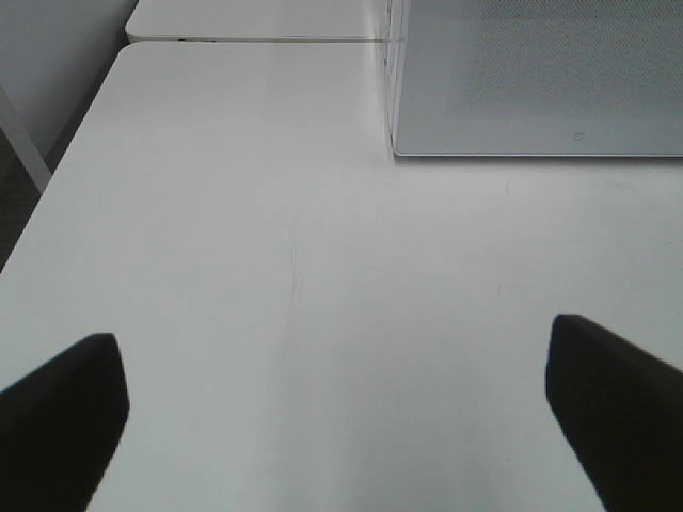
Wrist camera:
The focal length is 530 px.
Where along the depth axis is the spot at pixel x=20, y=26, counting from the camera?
22.6 in.
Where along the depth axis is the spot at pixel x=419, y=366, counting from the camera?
15.3 in.
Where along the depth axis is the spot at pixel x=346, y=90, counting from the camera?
24.8 in.
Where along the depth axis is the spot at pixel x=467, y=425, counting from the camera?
14.1 in.
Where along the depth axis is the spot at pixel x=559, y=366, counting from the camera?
4.6 in.
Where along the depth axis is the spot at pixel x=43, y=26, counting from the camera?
24.0 in.
